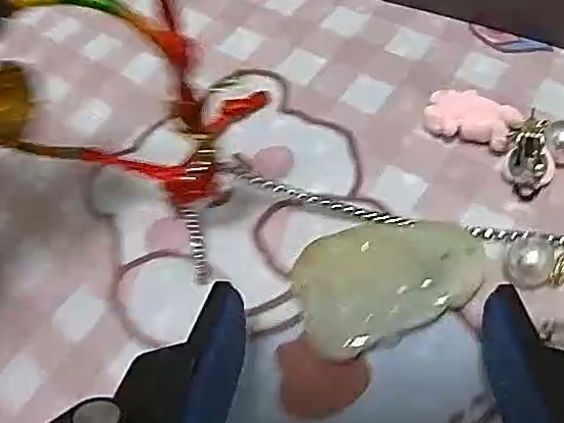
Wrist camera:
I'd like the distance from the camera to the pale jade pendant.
~13.7 centimetres
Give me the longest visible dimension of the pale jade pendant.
~4.2 centimetres
